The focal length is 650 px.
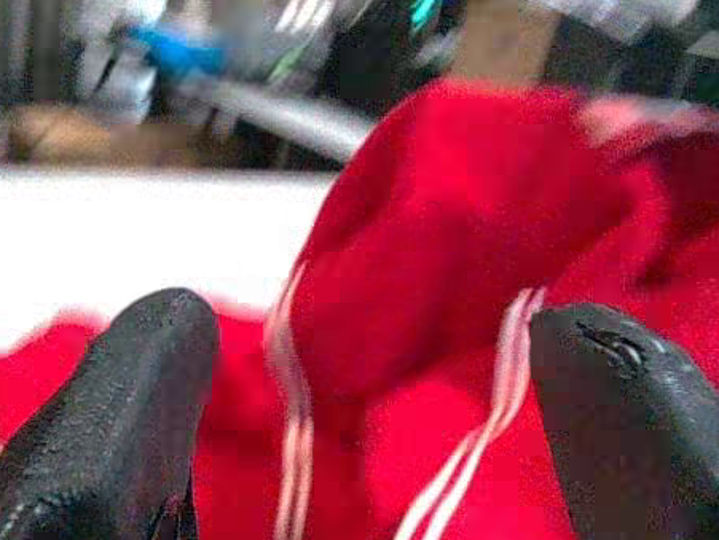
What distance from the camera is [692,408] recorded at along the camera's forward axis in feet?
0.230

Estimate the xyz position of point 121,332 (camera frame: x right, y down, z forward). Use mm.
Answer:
(-31, 8, 82)

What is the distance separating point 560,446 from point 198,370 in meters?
0.054

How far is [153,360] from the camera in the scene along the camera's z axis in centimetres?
7.5

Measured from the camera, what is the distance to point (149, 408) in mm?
69

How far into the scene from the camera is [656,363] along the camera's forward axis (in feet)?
0.253

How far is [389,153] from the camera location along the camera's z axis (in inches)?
11.28

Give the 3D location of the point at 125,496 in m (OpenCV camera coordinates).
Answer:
(-0.023, 0.022, 0.062)

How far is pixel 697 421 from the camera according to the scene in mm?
69

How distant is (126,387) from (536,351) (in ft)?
0.211

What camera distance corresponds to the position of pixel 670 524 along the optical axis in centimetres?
6.7

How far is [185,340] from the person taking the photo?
8.8cm

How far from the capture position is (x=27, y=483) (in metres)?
0.056

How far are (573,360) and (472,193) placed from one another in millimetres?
183

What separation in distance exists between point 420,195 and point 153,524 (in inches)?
8.16

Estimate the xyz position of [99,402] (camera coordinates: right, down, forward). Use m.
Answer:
(-0.027, 0.014, 0.066)
